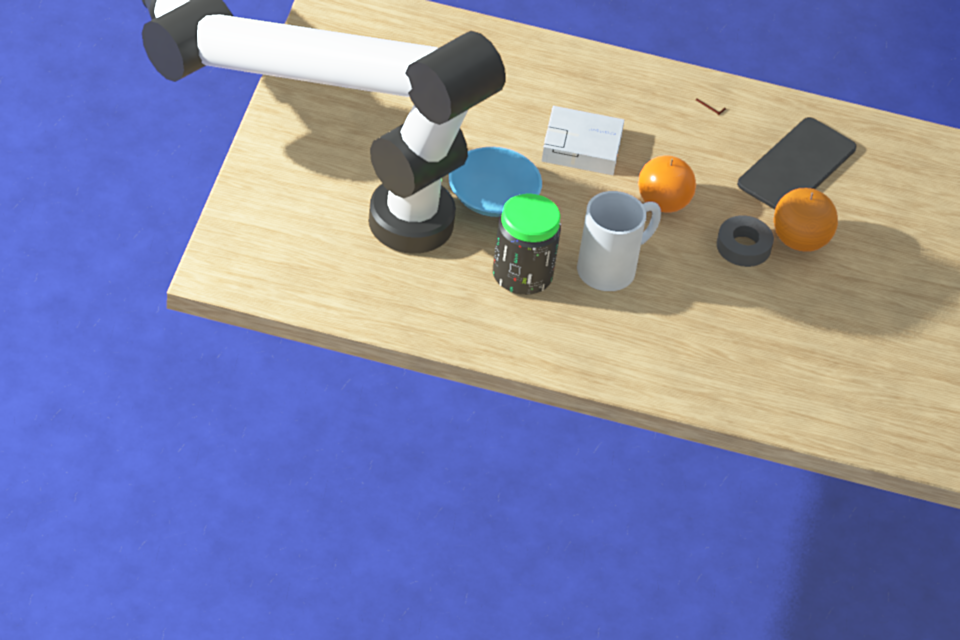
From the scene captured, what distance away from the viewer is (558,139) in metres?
4.00

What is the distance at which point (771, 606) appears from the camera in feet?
15.01

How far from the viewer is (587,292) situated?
387.6 cm

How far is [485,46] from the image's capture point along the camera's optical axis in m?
3.69

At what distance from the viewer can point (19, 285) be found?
4.84 m

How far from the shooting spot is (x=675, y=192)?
12.900 feet

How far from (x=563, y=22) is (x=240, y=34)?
1.59 metres

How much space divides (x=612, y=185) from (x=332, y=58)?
43.2cm

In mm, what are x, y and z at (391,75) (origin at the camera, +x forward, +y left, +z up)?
(3709, 98, 270)

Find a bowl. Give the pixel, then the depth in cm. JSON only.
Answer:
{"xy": [494, 179], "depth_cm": 397.9}

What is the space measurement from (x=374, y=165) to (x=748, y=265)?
457 millimetres

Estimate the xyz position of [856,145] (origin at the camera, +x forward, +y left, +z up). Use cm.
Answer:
(407.4, -45.7, 21.2)

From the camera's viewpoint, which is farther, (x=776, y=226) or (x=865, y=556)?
(x=865, y=556)

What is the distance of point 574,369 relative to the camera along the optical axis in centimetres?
379.4

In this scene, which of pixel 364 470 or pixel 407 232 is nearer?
pixel 407 232

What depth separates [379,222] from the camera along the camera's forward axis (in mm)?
3875

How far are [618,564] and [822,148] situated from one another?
795mm

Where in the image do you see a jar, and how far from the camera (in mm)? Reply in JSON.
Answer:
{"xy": [527, 244], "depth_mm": 3798}

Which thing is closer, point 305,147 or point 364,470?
point 305,147
